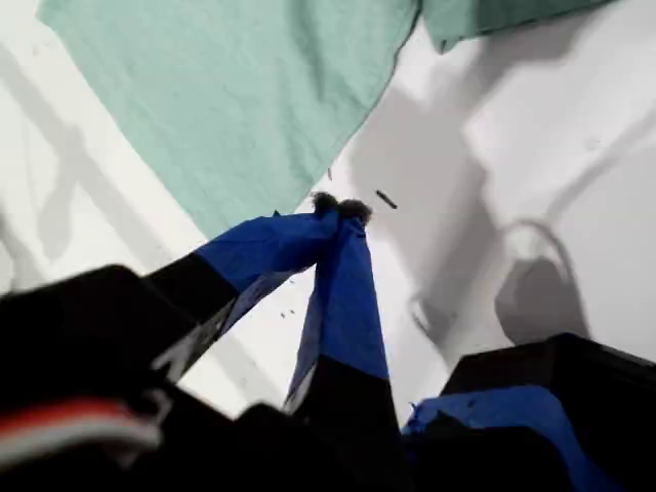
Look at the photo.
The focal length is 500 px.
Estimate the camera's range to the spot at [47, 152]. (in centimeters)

38.0

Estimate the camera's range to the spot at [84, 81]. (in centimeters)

34.2

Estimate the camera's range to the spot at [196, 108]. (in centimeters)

30.5

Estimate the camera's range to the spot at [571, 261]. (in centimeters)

23.3

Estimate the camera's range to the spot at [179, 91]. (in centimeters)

30.8

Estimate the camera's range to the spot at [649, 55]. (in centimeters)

19.9

